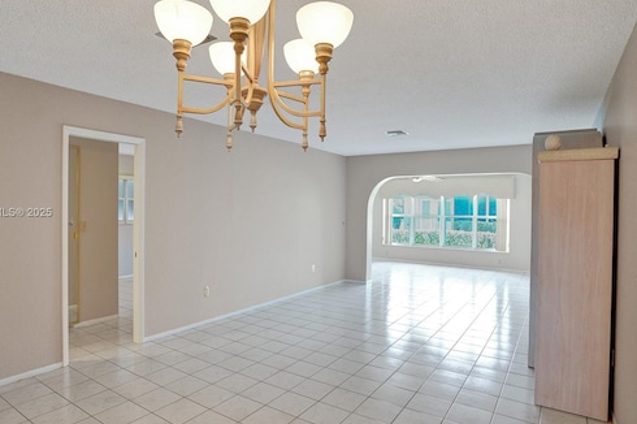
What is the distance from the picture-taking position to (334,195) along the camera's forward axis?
24.2 feet

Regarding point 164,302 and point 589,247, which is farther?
point 164,302

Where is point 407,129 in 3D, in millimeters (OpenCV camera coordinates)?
(1105, -1034, 4927)

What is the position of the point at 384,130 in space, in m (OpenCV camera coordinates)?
(0.83, -1.04, 5.04)

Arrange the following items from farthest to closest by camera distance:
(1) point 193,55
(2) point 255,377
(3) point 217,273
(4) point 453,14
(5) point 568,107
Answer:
(3) point 217,273
(5) point 568,107
(2) point 255,377
(1) point 193,55
(4) point 453,14

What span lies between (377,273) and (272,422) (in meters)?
6.56

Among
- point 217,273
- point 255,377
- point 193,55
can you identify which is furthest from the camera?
point 217,273

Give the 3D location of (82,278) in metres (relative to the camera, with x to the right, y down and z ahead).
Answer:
(-2.98, 0.85, 4.75)

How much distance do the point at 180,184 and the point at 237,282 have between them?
1589 millimetres

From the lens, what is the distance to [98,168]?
491 cm

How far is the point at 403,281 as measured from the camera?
799cm

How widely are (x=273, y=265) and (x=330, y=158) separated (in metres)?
2.45

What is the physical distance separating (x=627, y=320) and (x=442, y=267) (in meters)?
8.21

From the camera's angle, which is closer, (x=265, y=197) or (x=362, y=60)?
(x=362, y=60)

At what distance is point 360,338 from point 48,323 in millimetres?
3044

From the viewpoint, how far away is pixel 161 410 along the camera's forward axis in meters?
2.71

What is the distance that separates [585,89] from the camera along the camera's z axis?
334cm

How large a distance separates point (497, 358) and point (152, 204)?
383 centimetres

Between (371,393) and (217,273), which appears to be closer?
(371,393)

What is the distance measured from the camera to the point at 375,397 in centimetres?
300

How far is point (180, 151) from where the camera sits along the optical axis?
435 centimetres

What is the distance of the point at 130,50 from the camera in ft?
8.27

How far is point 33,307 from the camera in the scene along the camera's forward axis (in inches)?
124
